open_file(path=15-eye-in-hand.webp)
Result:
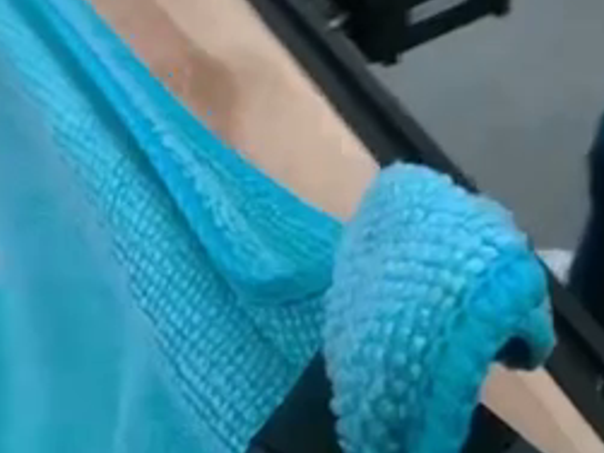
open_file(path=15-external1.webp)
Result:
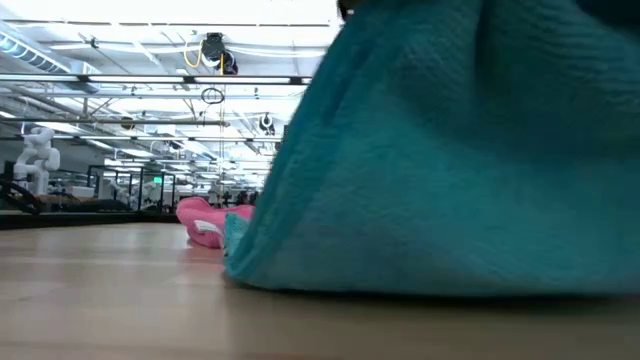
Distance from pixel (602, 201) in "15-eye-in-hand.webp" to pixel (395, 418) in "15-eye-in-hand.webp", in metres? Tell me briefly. roughly 0.69 m
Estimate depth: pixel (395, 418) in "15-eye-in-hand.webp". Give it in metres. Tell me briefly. 0.08 m, roughly.
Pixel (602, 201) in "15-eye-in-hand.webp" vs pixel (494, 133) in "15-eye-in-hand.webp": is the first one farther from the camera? No
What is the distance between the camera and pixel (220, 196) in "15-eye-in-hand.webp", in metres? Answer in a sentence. The camera is 0.13 m from pixel (220, 196) in "15-eye-in-hand.webp".
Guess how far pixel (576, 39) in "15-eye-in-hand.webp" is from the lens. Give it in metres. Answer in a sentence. Pixel (576, 39) in "15-eye-in-hand.webp" sits about 1.54 m away.
